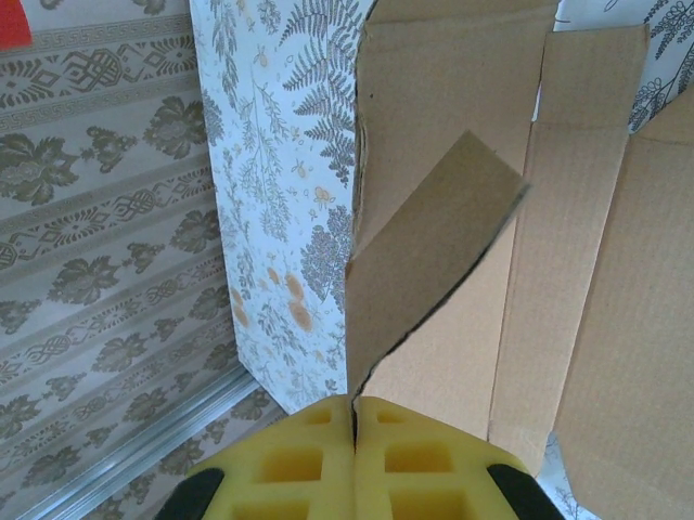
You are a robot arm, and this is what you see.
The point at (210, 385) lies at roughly 75.4 centimetres from the camera.
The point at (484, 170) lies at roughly 8.0 centimetres from the camera.
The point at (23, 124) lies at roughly 33.7 centimetres from the camera.
